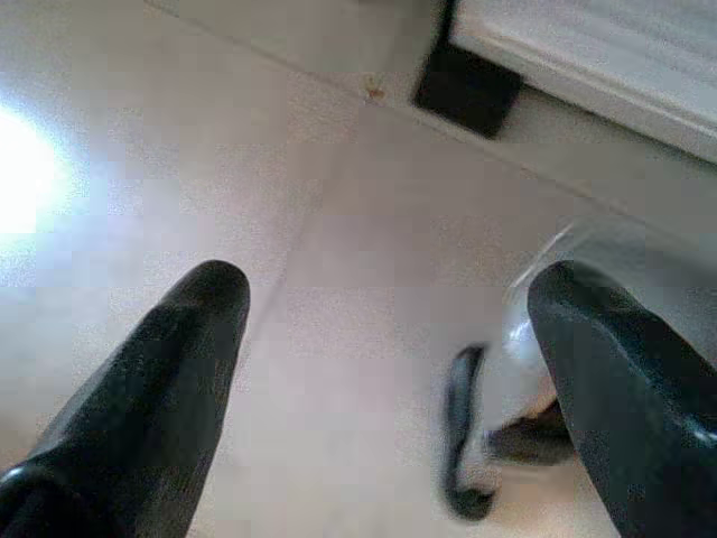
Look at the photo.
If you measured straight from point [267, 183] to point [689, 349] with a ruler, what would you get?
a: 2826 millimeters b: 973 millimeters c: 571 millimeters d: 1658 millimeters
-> c
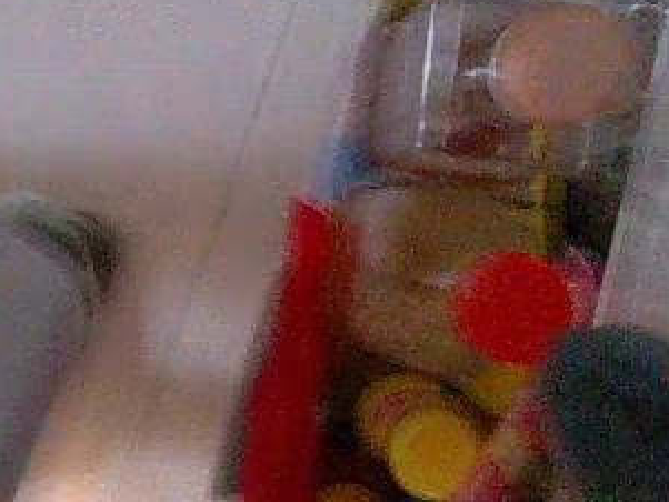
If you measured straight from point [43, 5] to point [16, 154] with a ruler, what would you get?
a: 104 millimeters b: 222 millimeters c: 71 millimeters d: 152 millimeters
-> a
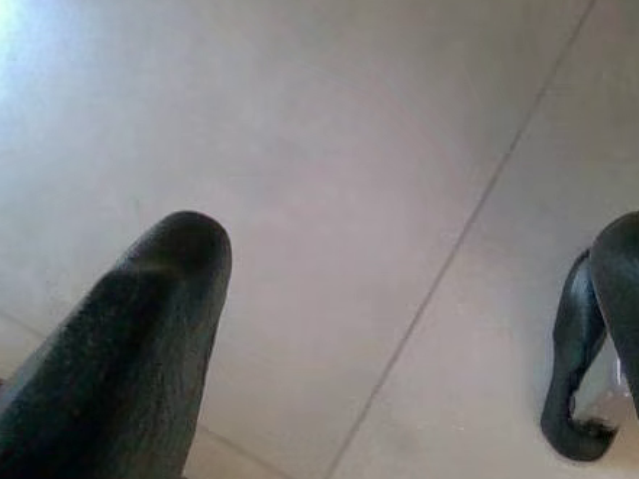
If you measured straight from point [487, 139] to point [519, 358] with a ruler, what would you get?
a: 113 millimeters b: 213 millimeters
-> b
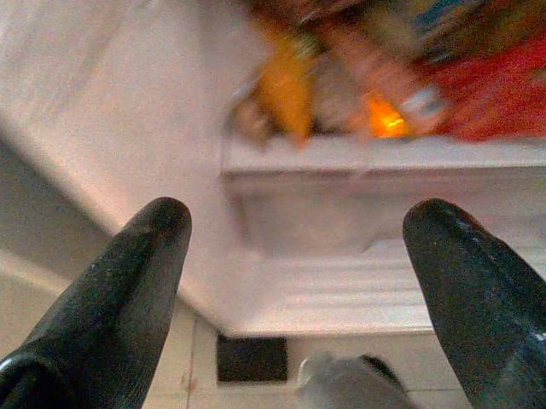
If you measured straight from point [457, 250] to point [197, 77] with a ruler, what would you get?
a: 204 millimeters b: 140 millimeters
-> a
